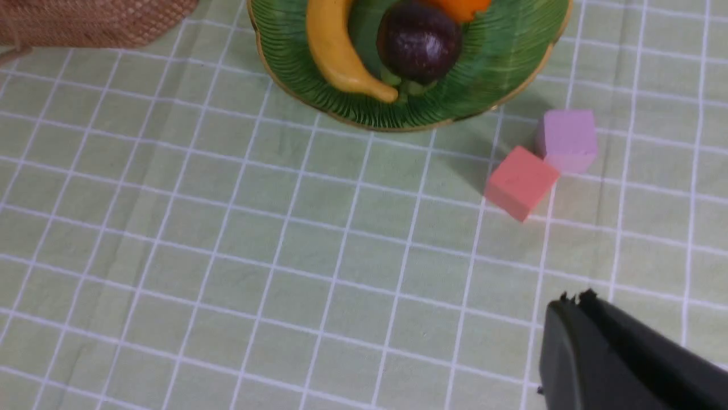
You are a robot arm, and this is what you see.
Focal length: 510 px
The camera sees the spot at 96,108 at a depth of 47.7 cm.
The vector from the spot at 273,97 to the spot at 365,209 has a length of 13.2 cm.
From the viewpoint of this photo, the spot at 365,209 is 39.9 cm away.
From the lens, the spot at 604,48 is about 41.5 cm away.
